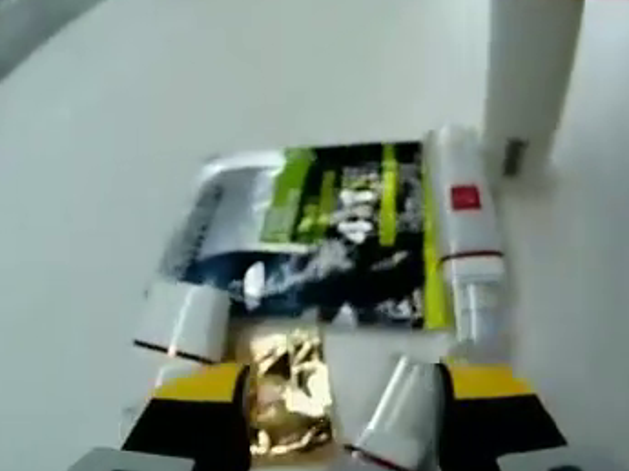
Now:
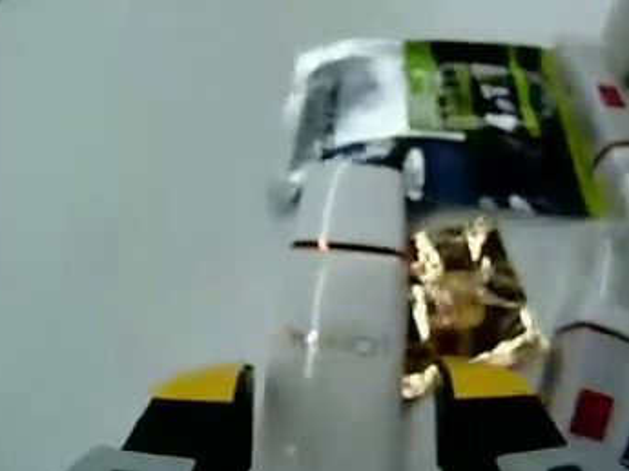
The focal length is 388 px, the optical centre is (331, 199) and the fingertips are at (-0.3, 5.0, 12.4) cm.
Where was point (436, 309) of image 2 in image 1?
[253, 405]
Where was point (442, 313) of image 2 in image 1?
[255, 410]
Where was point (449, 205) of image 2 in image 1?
[276, 316]
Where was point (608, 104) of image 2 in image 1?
[457, 208]
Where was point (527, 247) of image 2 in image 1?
[344, 359]
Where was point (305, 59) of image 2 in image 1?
[205, 170]
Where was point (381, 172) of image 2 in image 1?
[205, 288]
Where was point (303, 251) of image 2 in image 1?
[142, 348]
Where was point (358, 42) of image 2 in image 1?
[250, 154]
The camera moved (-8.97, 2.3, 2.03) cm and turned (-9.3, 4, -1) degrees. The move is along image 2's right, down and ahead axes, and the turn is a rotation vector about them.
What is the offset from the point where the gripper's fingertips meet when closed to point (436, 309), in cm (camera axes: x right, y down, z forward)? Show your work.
Match in image 1: (253, 405)
Lens distortion: too large to triangulate
Depth: about 14.0 cm
Right of the camera: about 4.0 cm
Down from the camera: about 4.2 cm
Offset = (right, down, depth) - fingertips = (4.0, 4.2, 14.0) - (-0.3, 5.0, 12.4) = (4.3, -0.8, 1.6) cm
Between the fingers? no
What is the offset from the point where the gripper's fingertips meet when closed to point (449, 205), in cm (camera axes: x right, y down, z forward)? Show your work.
Match in image 1: (276, 316)
Lens distortion: small
Without the rotation = (276, 316) rotated by (9.3, -4, 1) degrees = (249, 250)
Parallax in x = 249 - 449 = -200 px
Pixels from centre = 249 - 331 = -82 px
Depth = (focal length * move right - pixels from centre * move ahead) / parallax = (388 * (-8.97) - (-82) * 2.03) / (-200) = (-3480.36 - (-166.46)) / (-200) = -3313.9 / (-200) = 16.6 cm
Right of the camera: about 5.2 cm
Down from the camera: about 0.3 cm
Offset = (right, down, depth) - fingertips = (5.2, 0.3, 16.6) - (-0.3, 5.0, 12.4) = (5.5, -4.7, 4.2) cm
Between the fingers? no
